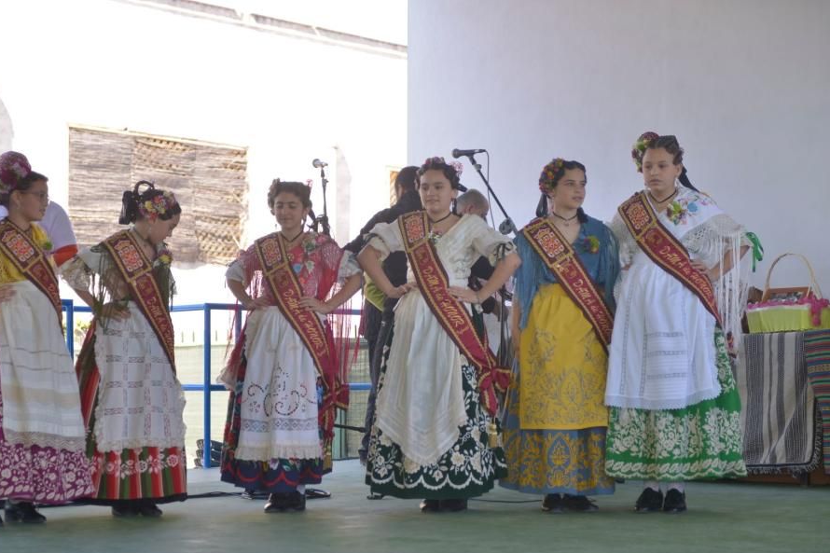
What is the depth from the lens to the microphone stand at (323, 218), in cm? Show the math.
Edge pixels: (319, 158), (319, 232)
Real size across the view ≈ 31.1 cm
Apparent size = 232 - 158 = 74 px
Focal length ≈ 1250 px
Depth = focal length * real size / apparent size = 1250 * 31.1 / 74 = 525.3 cm
